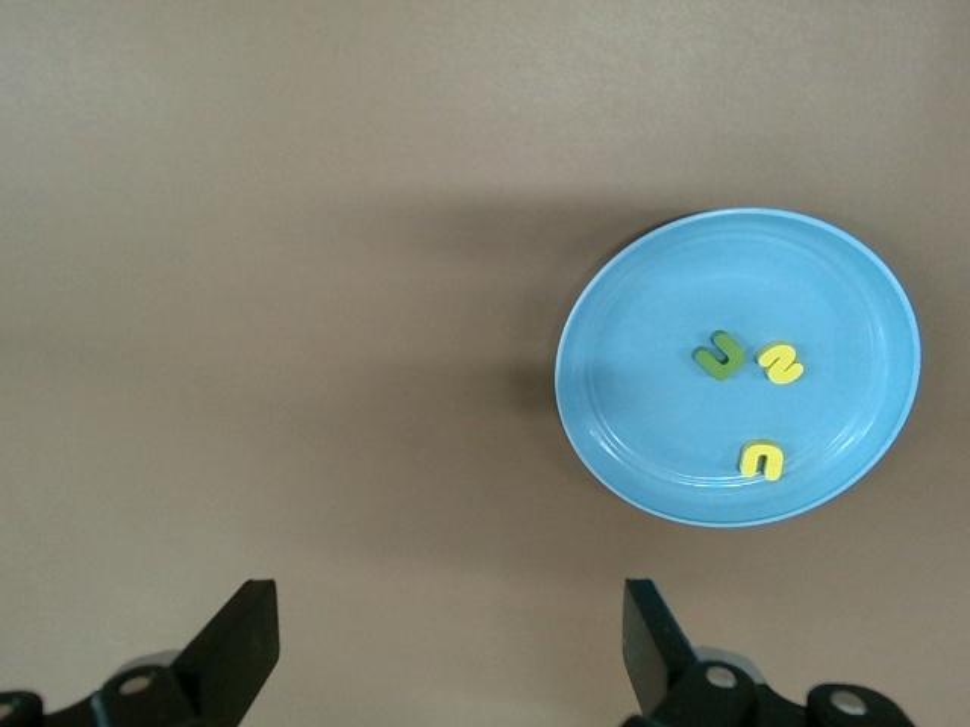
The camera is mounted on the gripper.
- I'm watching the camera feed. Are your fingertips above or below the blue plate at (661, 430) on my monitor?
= below
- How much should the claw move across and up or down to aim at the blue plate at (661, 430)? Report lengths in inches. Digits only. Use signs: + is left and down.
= -4.7, -0.2
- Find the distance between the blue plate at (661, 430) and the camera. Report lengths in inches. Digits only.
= 14.7
